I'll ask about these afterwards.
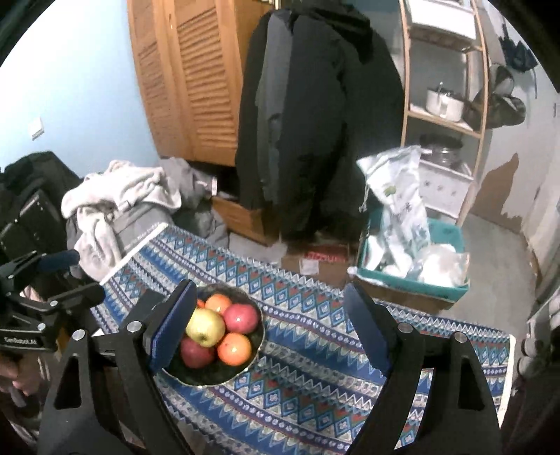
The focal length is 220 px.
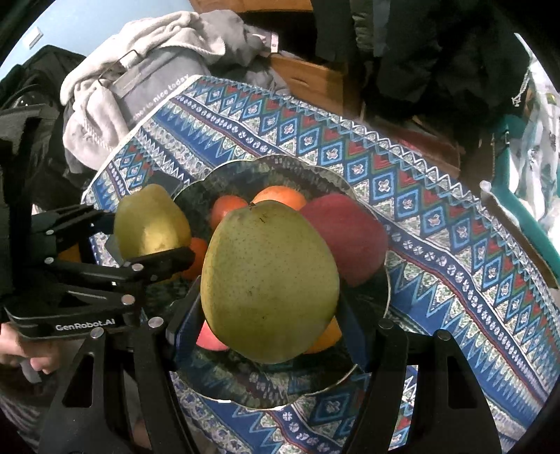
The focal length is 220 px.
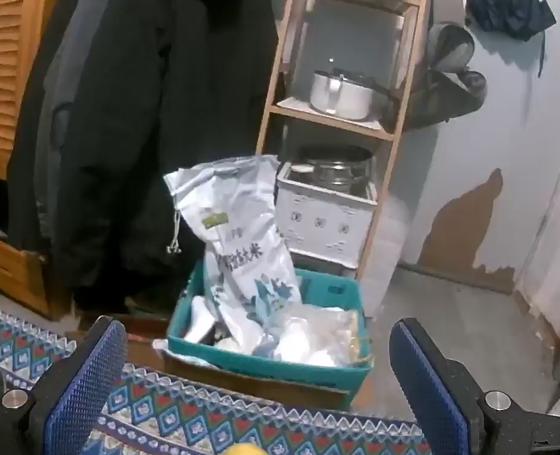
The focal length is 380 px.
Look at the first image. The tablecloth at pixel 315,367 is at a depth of 33 centimeters.
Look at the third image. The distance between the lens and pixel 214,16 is 72 centimeters.
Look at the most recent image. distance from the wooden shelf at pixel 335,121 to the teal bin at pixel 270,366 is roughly 51 centimeters
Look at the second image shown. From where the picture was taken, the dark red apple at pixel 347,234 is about 13 centimeters away.
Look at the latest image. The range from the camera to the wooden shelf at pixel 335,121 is 78 centimeters.
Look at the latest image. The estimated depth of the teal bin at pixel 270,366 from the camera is 59 centimeters.
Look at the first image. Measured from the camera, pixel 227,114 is 71 centimeters away.
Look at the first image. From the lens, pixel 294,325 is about 39 centimeters away.
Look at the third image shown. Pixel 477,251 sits 162 centimeters from the camera.
